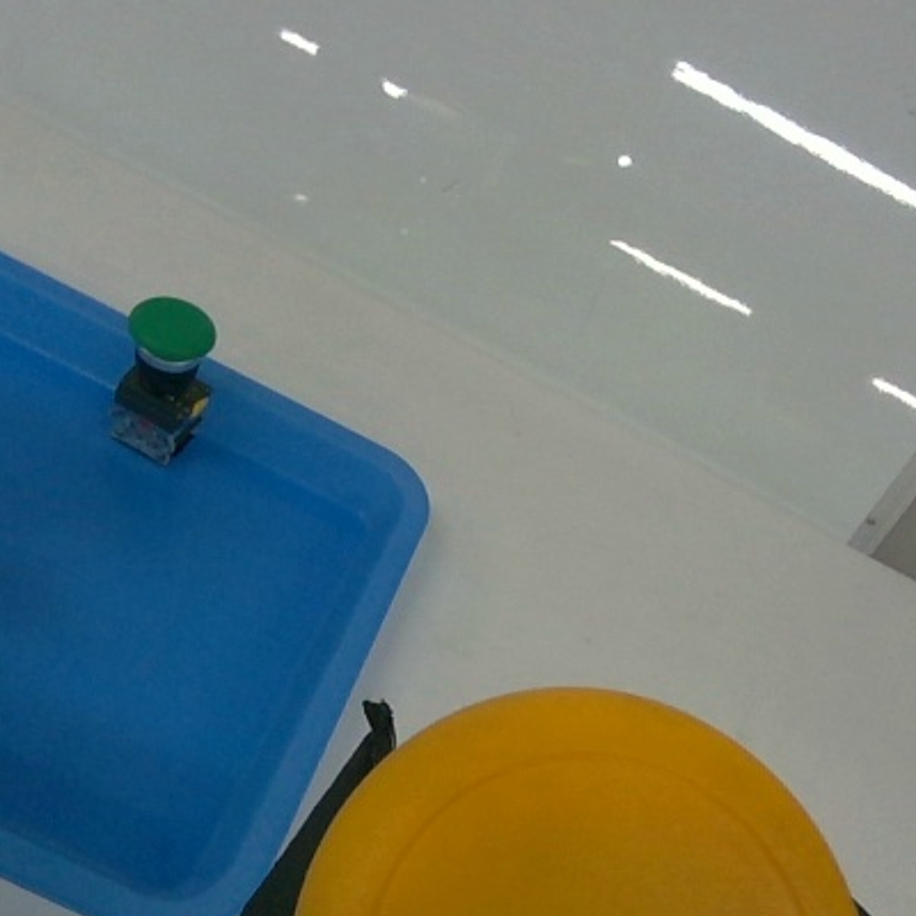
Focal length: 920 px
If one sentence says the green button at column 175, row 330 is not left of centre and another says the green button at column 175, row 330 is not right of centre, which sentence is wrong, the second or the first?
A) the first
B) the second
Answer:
A) the first
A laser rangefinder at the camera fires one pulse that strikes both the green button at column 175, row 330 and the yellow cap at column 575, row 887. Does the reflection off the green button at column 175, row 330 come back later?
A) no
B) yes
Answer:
B) yes
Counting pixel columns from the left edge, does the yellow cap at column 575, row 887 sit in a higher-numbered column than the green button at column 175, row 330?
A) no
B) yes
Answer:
B) yes
